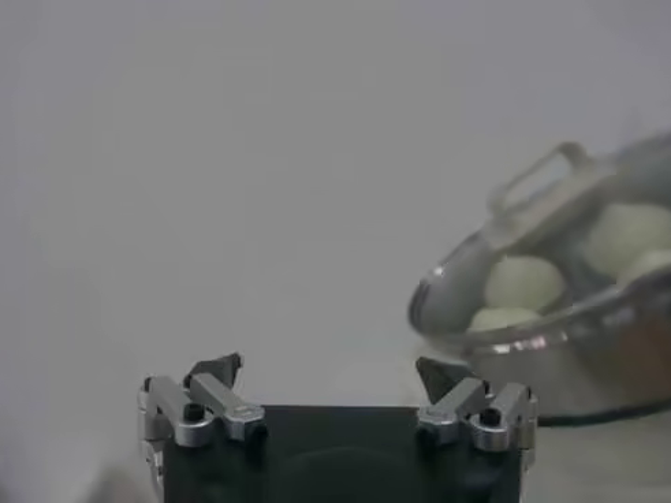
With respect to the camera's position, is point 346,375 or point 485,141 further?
point 346,375

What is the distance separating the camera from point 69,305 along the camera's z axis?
671 millimetres

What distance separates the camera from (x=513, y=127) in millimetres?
613

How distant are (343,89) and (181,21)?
23.7 centimetres

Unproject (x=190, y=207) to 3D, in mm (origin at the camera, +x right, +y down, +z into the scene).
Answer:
(-209, -64, 637)

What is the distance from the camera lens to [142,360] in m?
0.671

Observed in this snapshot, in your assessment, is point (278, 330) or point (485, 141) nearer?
point (485, 141)

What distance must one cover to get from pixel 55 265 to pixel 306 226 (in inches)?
15.36

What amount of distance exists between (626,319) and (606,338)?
0.053 ft

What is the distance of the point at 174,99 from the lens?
61.4cm

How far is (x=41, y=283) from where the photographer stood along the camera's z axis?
665 mm

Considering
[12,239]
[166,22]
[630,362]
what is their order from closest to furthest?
[630,362], [166,22], [12,239]

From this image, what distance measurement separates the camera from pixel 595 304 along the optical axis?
28.0 centimetres

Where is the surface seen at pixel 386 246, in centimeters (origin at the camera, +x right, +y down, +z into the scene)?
(7.1, -0.7, 64.5)

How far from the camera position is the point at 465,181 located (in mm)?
626

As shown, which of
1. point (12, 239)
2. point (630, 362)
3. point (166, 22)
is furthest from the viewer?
point (12, 239)

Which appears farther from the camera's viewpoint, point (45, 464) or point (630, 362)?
point (45, 464)

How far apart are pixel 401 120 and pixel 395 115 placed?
1.0 centimetres

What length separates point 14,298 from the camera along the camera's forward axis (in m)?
0.666

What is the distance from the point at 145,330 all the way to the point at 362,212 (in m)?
0.378

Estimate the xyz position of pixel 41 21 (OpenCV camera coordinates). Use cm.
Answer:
(-40.4, -31.6, 59.2)

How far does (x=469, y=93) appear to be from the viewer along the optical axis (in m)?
0.606

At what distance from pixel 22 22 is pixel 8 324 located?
0.441m
